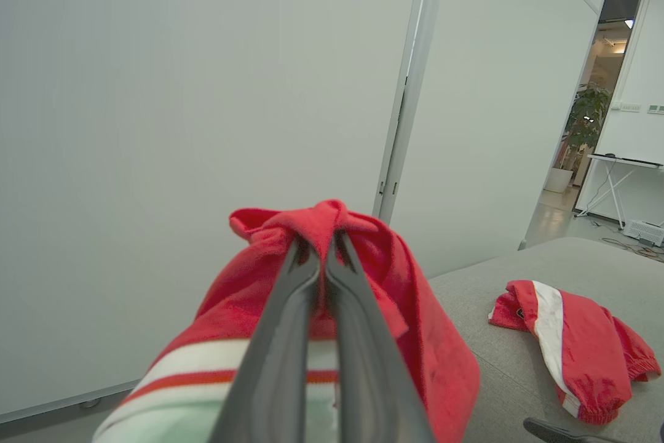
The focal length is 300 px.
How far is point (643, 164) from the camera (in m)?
2.764
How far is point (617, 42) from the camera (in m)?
3.372
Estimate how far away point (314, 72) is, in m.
0.589
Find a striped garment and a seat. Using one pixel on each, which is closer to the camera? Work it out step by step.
Striped garment: at (583, 339), depth ≈ 38.7 cm
Seat: at (565, 258), depth ≈ 82.2 cm
Depths: 38.7 < 82.2
Answer: striped garment
